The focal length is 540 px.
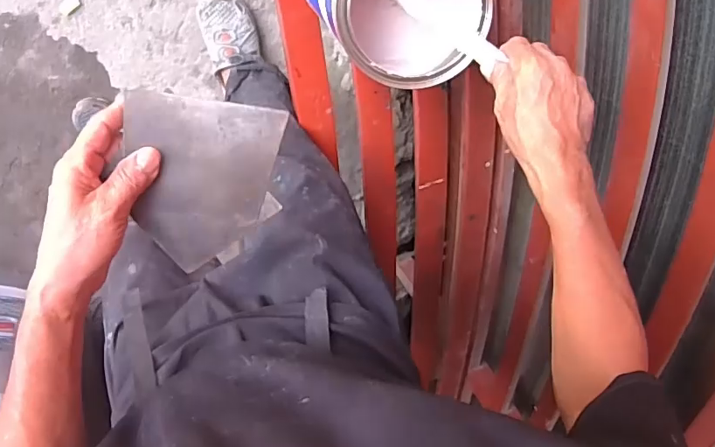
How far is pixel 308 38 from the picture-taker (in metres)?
0.687

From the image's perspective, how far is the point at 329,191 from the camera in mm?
660

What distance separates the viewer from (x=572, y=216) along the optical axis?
40.8 cm

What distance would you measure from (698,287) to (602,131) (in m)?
0.353

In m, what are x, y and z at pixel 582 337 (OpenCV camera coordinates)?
(0.187, 0.092, 0.406)

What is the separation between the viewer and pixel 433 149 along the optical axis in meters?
0.853

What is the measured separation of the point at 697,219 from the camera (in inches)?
19.90

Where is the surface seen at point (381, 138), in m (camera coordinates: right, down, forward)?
(0.038, -0.126, 0.803)

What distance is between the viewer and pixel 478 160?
88.9 cm

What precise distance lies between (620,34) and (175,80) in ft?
3.078

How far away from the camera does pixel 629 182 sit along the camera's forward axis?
627mm

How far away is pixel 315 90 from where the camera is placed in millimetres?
735

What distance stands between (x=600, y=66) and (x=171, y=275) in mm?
723

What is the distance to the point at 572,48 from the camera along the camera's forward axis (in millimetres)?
636

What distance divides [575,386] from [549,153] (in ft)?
0.616

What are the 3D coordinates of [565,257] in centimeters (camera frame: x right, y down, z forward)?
(17.2, 2.9, 41.8)
